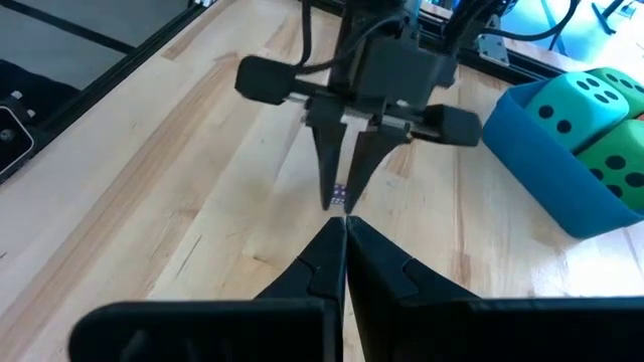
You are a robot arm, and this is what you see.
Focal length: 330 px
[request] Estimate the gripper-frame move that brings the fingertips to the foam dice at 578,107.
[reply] 295 mm right / 2 mm up / 295 mm forward.
